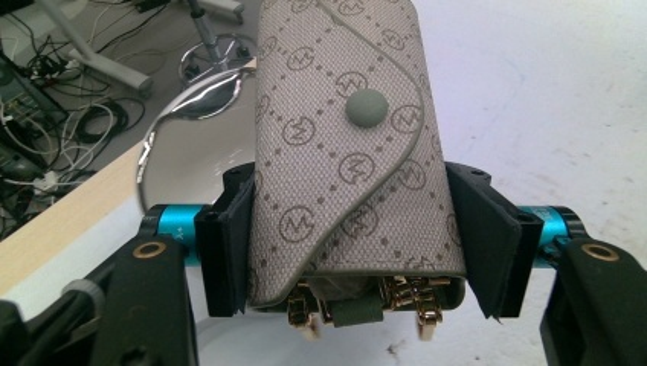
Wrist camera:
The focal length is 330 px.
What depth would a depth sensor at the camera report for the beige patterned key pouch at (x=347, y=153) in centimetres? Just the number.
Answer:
7.3
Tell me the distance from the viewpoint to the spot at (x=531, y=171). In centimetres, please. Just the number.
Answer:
26.7
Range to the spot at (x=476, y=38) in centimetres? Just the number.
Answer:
36.2
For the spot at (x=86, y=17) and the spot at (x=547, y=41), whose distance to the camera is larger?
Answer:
spot at (x=86, y=17)
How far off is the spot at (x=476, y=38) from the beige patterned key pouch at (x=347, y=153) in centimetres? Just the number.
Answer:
36.4
